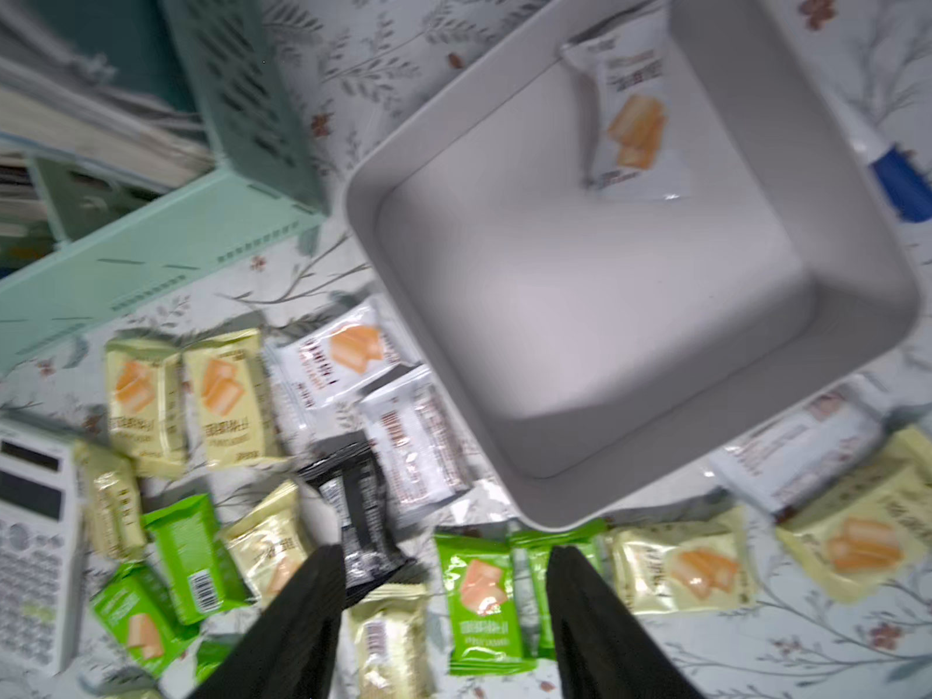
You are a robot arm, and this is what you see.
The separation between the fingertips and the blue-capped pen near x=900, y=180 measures 26 cm.
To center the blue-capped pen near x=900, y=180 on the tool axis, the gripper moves 21 cm right and 7 cm up.
